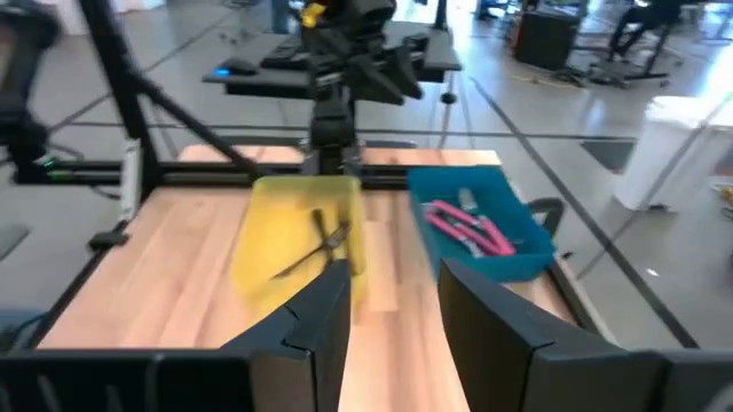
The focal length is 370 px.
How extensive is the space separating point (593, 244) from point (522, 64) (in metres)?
3.225

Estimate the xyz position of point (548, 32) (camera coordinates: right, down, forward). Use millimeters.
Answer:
(2013, -1928, 4035)

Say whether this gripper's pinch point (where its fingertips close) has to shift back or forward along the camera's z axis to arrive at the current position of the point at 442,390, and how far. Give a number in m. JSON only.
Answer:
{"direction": "forward", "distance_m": 0.338}

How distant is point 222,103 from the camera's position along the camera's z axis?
119.77 inches

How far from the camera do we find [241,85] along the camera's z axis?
1124 millimetres

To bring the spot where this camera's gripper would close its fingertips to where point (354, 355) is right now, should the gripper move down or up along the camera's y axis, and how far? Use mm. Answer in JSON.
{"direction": "down", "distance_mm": 173}

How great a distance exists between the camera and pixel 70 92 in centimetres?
320.4

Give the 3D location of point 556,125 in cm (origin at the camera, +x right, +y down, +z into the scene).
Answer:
(159.8, -69.2, 307.8)

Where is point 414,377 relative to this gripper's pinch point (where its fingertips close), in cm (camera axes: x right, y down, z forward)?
(5.1, 19.2, 35.1)

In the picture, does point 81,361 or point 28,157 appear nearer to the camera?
point 81,361

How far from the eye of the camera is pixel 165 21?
4.935 m

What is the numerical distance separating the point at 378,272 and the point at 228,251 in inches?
10.05

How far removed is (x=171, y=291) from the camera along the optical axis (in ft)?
1.808

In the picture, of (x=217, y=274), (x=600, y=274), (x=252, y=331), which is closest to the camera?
(x=252, y=331)

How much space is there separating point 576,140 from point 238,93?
2.657 metres

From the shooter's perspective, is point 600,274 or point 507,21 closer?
point 600,274

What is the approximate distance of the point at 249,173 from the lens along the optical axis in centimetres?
75.0

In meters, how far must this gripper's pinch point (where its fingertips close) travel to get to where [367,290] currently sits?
0.470

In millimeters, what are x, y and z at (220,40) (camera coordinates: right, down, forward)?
(-1783, -2075, 4561)

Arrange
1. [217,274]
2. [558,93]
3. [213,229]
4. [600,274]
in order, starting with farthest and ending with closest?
[558,93]
[600,274]
[213,229]
[217,274]

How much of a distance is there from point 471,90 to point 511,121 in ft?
2.362

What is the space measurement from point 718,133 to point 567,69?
8.307 feet

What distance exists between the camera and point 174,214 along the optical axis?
69.9cm

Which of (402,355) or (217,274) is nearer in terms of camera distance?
(402,355)

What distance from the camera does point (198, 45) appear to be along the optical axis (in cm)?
439.0

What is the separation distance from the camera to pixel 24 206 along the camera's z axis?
1796mm

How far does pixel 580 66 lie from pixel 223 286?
4683mm
